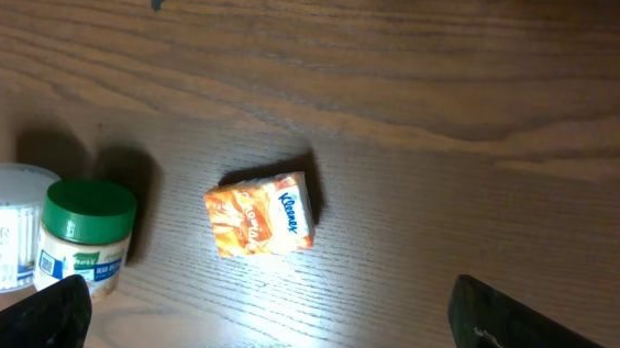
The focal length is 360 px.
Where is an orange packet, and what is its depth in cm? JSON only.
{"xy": [257, 208], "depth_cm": 24.9}
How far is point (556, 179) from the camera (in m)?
0.227
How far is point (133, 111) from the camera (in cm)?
28.9
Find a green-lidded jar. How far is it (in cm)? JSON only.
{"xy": [88, 205], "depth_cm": 26.1}
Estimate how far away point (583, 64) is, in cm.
21.0
